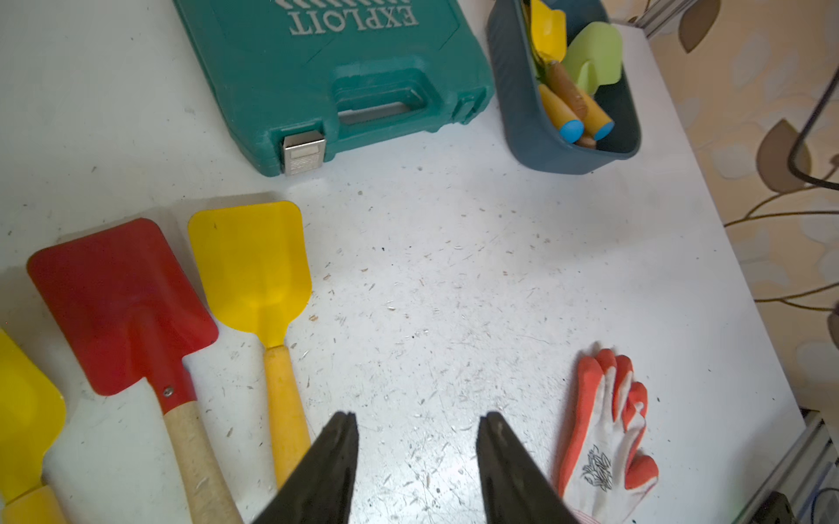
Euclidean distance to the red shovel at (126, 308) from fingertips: 8.4 inches
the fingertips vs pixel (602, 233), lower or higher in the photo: lower
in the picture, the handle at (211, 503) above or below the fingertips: below
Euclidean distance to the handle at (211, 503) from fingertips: 6.1 inches
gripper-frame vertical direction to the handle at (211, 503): down
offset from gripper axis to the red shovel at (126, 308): left 7.4 inches, down 0.9 inches
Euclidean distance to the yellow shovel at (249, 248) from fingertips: 7.3 inches
